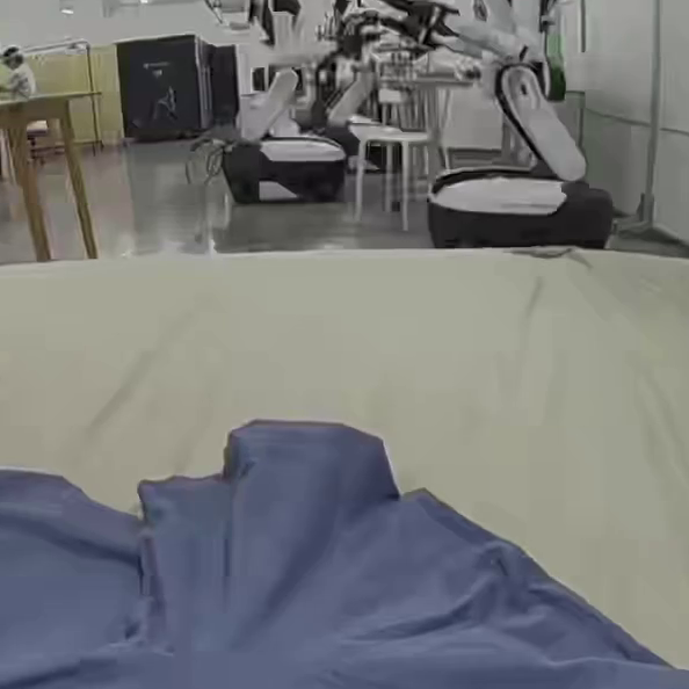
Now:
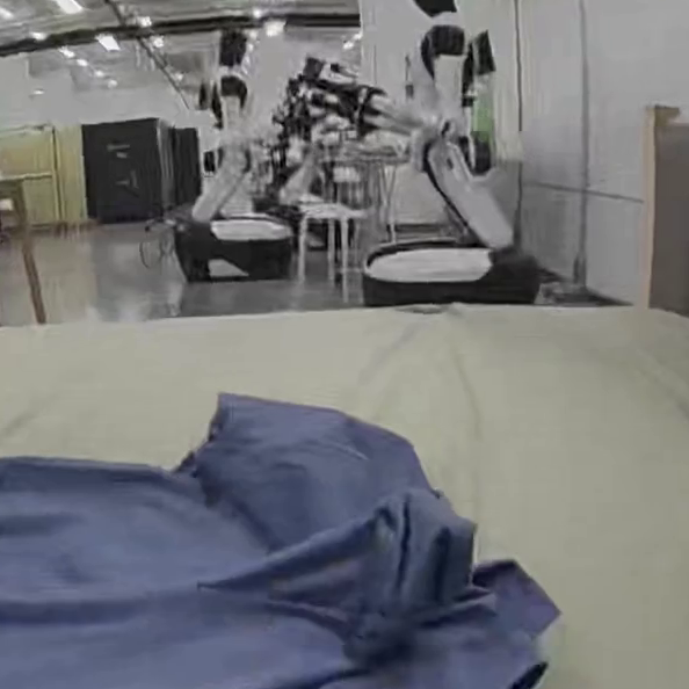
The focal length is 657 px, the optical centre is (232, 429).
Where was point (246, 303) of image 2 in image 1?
[300, 230]
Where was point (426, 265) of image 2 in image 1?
[497, 194]
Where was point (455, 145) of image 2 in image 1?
[530, 71]
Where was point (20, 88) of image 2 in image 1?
[50, 8]
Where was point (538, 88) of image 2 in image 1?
[602, 17]
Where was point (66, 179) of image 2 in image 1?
[102, 98]
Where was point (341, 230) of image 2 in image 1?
[401, 154]
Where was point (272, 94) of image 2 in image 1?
[316, 12]
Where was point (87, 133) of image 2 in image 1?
[122, 52]
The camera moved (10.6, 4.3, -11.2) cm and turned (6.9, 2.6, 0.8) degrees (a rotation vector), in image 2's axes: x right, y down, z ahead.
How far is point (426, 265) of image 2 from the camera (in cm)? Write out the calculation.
In image 1: (497, 194)
Lens distortion: too large to triangulate
Depth by eye: about 238.8 cm
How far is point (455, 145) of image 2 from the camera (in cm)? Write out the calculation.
In image 1: (530, 71)
Lens distortion: too large to triangulate
Depth by eye: about 229.3 cm
